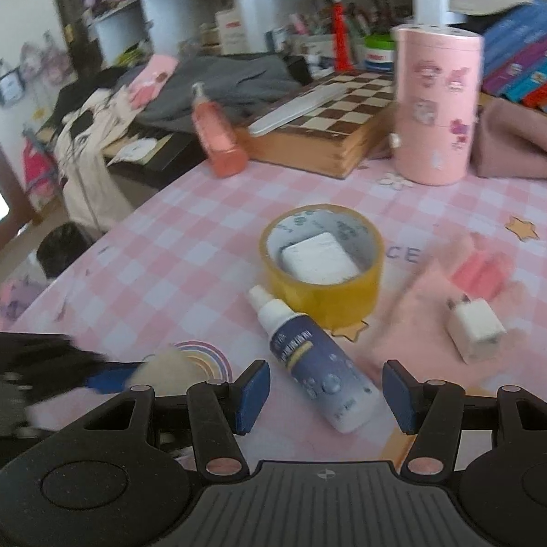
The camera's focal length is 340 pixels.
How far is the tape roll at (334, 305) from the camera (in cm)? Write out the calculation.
Physical span ≈ 8.1 cm
Edge pixels: (260, 254), (380, 275)
Apparent span = √((380 - 260)² + (275 - 254)²) = 122 px
Distance = focal length × physical span / apparent span = 340 × 8.1 / 122 = 22.6 cm
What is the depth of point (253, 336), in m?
0.234
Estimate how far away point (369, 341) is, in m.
0.226
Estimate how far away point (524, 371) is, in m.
0.199
